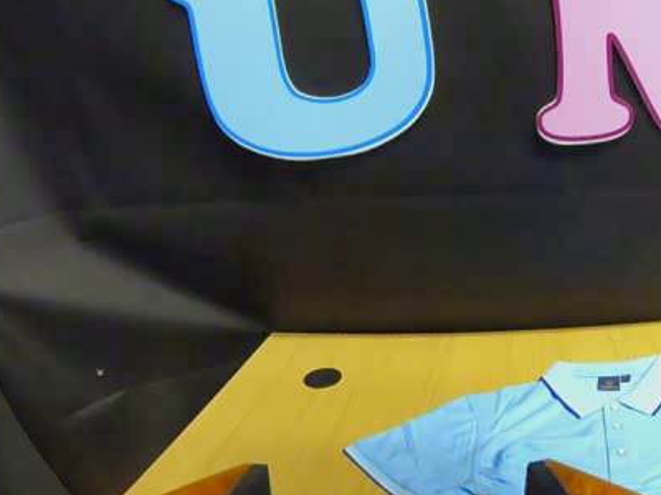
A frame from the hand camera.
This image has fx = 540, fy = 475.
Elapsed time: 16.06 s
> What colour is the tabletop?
The tabletop is yellowish, like light wood.
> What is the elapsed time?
16.06 s
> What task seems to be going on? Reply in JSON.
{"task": "handling or folding a shirt laid on a table"}
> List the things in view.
Polo shirt, wooden table, black backdrop, blue and pink letters, gripper tips
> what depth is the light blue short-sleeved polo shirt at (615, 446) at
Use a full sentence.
The light blue short-sleeved polo shirt at (615, 446) lies at roughly 44.5 centimetres from the camera.
